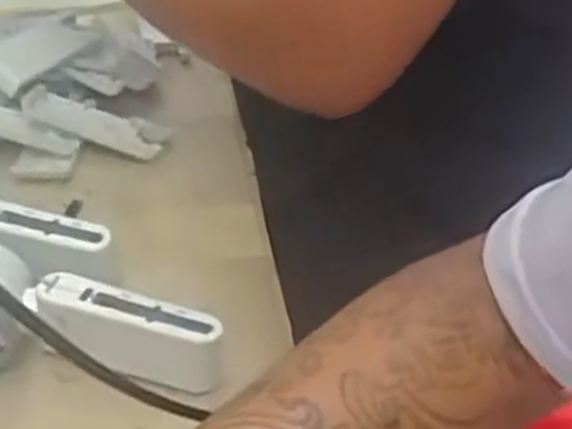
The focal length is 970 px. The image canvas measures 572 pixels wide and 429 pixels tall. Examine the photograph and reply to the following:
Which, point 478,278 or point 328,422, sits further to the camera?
point 478,278

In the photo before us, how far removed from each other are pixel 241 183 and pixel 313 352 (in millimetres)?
312

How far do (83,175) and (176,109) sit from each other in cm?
10.8

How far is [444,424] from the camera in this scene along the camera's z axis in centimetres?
37.1

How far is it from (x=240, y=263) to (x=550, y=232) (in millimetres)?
271

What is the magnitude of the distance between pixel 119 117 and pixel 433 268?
1.215 feet

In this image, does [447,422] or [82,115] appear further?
[82,115]

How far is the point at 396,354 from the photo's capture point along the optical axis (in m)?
0.374

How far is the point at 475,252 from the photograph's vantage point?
16.58 inches

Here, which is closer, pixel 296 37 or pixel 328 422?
pixel 328 422

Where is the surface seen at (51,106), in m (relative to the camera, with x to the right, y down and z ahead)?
(-0.173, -0.079, 0.708)

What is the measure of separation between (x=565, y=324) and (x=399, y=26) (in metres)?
0.250

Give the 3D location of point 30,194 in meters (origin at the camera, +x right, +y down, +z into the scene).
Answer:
(-0.174, -0.014, 0.658)

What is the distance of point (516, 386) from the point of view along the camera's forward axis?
39.4 centimetres

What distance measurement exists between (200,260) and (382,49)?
17.4 cm

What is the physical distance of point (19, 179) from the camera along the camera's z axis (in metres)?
0.666

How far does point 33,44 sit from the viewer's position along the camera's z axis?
28.75 inches

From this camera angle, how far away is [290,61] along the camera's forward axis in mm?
561

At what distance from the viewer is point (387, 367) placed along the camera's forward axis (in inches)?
14.55

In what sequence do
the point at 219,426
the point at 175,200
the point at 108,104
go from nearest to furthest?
the point at 219,426
the point at 175,200
the point at 108,104

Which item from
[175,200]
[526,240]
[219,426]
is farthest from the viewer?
[175,200]

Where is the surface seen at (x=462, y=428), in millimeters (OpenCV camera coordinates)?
(68, 82, 375)

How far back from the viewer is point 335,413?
35.1 centimetres
